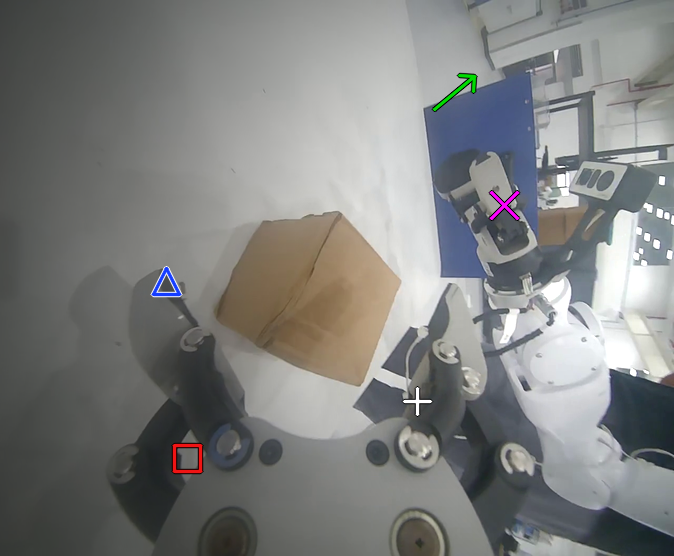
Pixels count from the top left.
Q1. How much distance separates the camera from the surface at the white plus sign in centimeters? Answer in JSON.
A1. {"value_cm": 7.6}

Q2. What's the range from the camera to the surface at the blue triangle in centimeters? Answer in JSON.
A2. {"value_cm": 10.4}

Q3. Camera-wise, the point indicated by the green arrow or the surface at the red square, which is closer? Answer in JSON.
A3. {"value": "surface at the red square"}

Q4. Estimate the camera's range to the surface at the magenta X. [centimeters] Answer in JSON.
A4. {"value_cm": 20.1}

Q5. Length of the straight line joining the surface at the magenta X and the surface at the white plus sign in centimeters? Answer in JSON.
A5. {"value_cm": 19.7}

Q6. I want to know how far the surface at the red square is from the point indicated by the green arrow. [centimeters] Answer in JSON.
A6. {"value_cm": 526.0}

